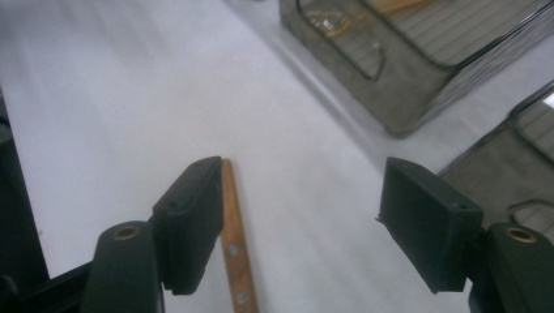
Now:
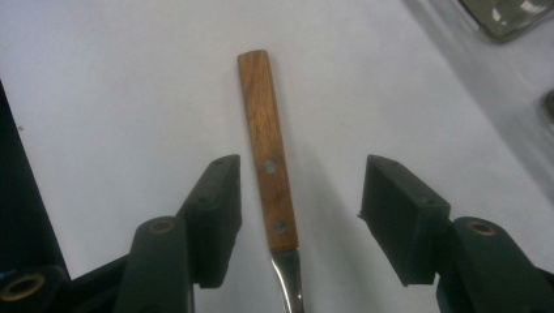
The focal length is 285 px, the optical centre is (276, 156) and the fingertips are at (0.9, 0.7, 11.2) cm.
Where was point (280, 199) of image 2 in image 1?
[242, 276]
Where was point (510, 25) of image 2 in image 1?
[405, 124]
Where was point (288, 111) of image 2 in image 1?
[248, 203]
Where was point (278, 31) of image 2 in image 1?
[239, 142]
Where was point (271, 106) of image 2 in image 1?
[232, 201]
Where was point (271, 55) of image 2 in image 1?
[233, 160]
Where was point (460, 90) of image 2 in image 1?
[376, 175]
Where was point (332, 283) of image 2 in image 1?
out of view
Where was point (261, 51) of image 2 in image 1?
[225, 159]
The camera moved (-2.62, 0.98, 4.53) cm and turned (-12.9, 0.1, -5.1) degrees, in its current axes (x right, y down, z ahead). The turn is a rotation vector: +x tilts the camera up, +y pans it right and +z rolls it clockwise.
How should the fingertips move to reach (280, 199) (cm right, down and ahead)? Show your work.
In image 1: (242, 276)
Lens distortion: small
Corrected for the turn = (242, 276) rotated by (12.9, -0.1, 5.1) degrees = (237, 203)
Parallax in x = 237 - 280 = -43 px
Pixels from centre = 237 - 276 = -39 px
Depth = (focal length * move right - pixels from centre * move ahead) / parallax = (285 * (-2.62) - (-39) * 4.53) / (-43) = (-746.7 - (-176.67)) / (-43) = -570.03 / (-43) = 13.3 cm
Right of the camera = (x - centre x) * depth / focal length = (280 - 276) * 13.3 / 285 = 0.2 cm
Down from the camera = (y - centre y) * depth / focal length = (199 - 156) * 13.3 / 285 = 2.0 cm
From the fingertips = (right, down, depth) - fingertips = (0.2, 2.0, 13.3) - (0.9, 0.7, 11.2) = (-0.7, 1.3, 2.1) cm
Would the fingertips close on that exact spot? no
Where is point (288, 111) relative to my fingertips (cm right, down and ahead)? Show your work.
In image 1: (248, 203)
Lens distortion: small
Corrected for the turn = (248, 203) rotated by (12.9, -0.1, 5.1) degrees = (247, 136)
Parallax in x = 247 - 288 = -41 px
Pixels from centre = 247 - 276 = -29 px
Depth = (focal length * move right - pixels from centre * move ahead) / parallax = (285 * (-2.62) - (-29) * 4.53) / (-41) = (-746.7 - (-131.37)) / (-41) = -615.33 / (-41) = 15.0 cm
Right of the camera = (x - centre x) * depth / focal length = (288 - 276) * 15.0 / 285 = 0.6 cm
Down from the camera = (y - centre y) * depth / focal length = (111 - 156) * 15.0 / 285 = -2.4 cm
From the fingertips = (right, down, depth) - fingertips = (0.6, -2.4, 15.0) - (0.9, 0.7, 11.2) = (-0.3, -3.1, 3.8) cm
Would the fingertips close on that exact spot? no
